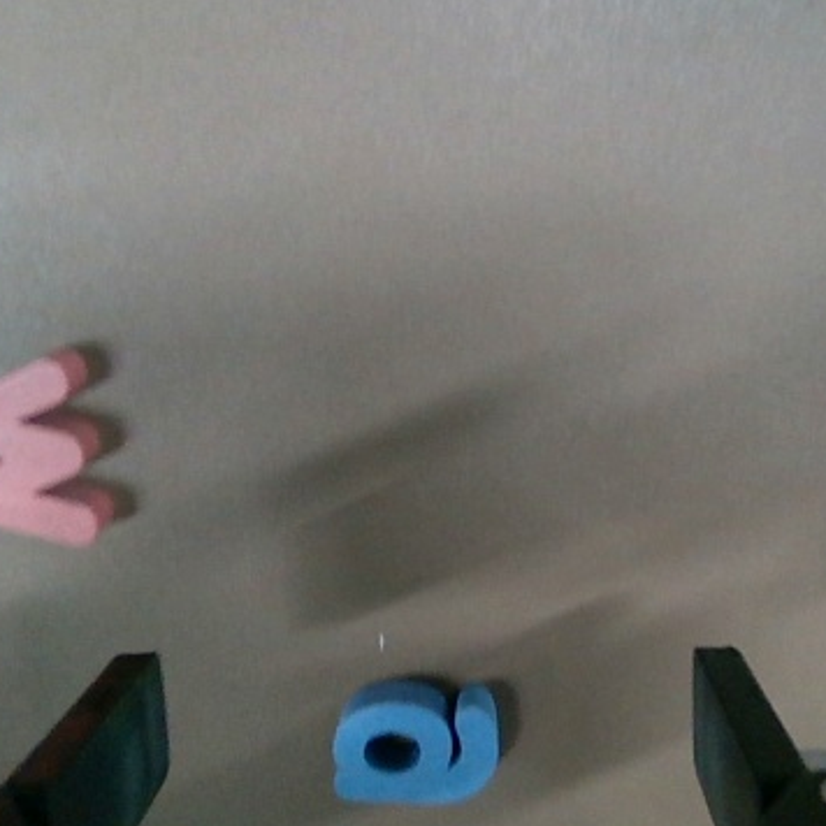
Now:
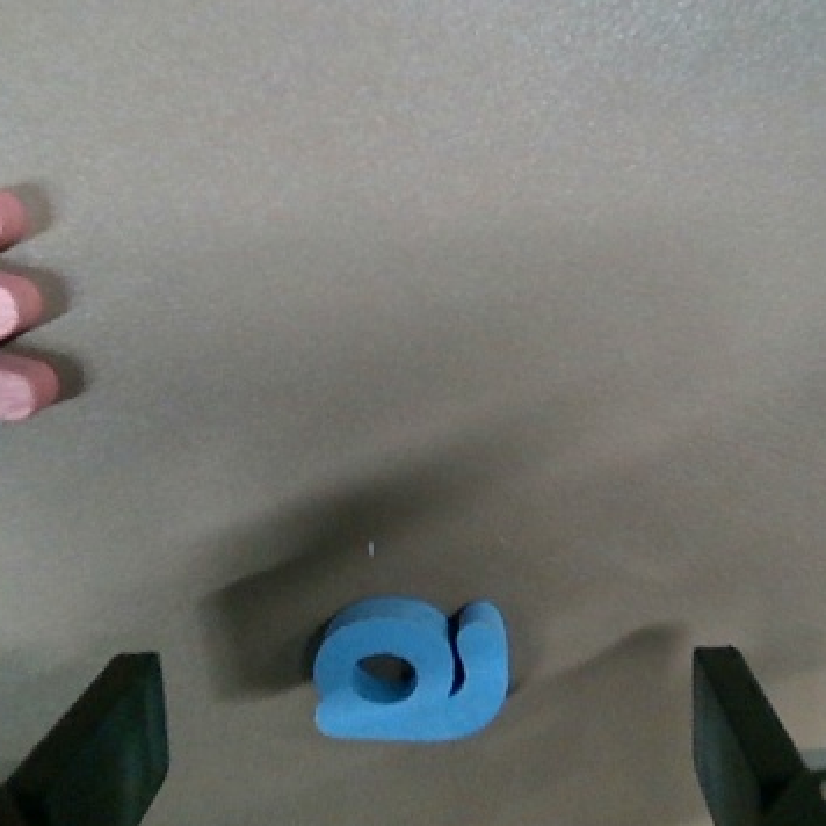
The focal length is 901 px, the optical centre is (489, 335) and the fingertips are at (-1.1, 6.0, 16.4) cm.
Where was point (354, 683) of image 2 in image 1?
[366, 757]
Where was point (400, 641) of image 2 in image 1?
[404, 722]
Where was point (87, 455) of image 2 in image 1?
[139, 566]
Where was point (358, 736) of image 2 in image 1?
[372, 799]
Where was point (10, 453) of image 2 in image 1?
[76, 570]
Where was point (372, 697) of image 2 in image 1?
[382, 767]
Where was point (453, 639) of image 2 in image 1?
[451, 719]
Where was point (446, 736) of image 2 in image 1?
[448, 798]
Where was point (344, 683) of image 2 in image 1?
[358, 757]
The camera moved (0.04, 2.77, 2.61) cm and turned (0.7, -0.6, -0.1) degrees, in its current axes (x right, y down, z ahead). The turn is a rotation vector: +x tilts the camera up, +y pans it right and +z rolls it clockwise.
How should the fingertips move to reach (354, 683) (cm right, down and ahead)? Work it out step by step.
Same point in image 1: (366, 757)
Lens distortion: small
Corrected for the turn = (366, 757) rotated by (-0.7, 0.6, 0.1) degrees = (374, 770)
Shift in y = 770 - 683 = 87 px
Pixels from centre = 770 - 335 = 435 px
Depth = (focal length * move down - pixels from centre * move ahead) / shift = (901 * 2.77 - 435 * 2.61) / 87 = (2495.77 - 1135.35) / 87 = 1360.42 / 87 = 15.6 cm
Right of the camera = (x - centre x) * depth / focal length = (354 - 489) * 15.6 / 901 = -2.3 cm
Down from the camera = (y - centre y) * depth / focal length = (683 - 335) * 15.6 / 901 = 6.0 cm
From the fingertips = (right, down, depth) - fingertips = (-2.3, 6.0, 15.6) - (-1.1, 6.0, 16.4) = (-1.2, 0.0, -0.8) cm
Is that point where the fingertips would close? yes
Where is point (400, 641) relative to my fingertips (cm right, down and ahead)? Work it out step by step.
Same point in image 1: (404, 722)
Lens distortion: small
Corrected for the turn = (404, 722) rotated by (-0.7, 0.6, 0.1) degrees = (412, 735)
Shift in y = 735 - 641 = 94 px
Pixels from centre = 735 - 335 = 400 px
Depth = (focal length * move down - pixels from centre * move ahead) / shift = (901 * 2.77 - 400 * 2.61) / 94 = (2495.77 - 1044) / 94 = 1451.77 / 94 = 15.4 cm
Right of the camera = (x - centre x) * depth / focal length = (400 - 489) * 15.4 / 901 = -1.5 cm
Down from the camera = (y - centre y) * depth / focal length = (641 - 335) * 15.4 / 901 = 5.2 cm
From the fingertips = (right, down, depth) - fingertips = (-1.5, 5.2, 15.4) - (-1.1, 6.0, 16.4) = (-0.4, -0.8, -1.0) cm
Is that point where the fingertips would close? yes
